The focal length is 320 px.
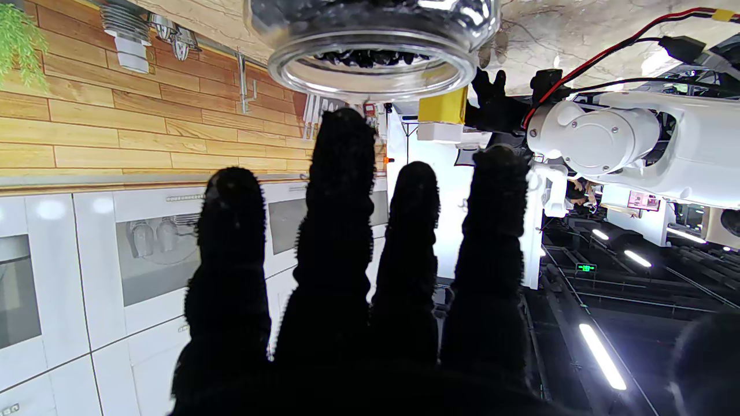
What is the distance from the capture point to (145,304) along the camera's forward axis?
478 mm

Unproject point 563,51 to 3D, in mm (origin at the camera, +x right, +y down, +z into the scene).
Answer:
(297, -238, 478)

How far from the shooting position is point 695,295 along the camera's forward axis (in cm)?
416.4

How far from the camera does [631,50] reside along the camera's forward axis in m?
0.46

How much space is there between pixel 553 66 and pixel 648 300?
5.58 metres

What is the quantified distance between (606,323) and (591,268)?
152.0 centimetres

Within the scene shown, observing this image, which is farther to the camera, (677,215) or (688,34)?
(677,215)

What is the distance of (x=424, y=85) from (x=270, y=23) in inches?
3.66

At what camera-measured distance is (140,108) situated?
1.566 feet

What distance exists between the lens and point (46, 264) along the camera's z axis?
376 millimetres

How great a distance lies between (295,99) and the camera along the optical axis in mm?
819

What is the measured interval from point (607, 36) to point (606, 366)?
317.4 centimetres

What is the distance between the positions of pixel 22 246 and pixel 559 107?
666 millimetres

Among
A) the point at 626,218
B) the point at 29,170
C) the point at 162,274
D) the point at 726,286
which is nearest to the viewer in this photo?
the point at 29,170

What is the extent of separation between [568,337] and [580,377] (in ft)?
1.81

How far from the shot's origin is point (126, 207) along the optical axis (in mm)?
457

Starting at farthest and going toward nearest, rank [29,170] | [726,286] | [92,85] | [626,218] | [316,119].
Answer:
[626,218] → [726,286] → [316,119] → [92,85] → [29,170]

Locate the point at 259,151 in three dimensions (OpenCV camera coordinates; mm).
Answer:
(-245, -124, 702)

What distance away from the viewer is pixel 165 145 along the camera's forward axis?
0.51 m

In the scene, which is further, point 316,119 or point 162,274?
point 316,119

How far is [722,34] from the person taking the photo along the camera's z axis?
0.38 metres

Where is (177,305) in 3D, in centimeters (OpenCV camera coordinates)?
(-32.1, 16.5, 52.3)
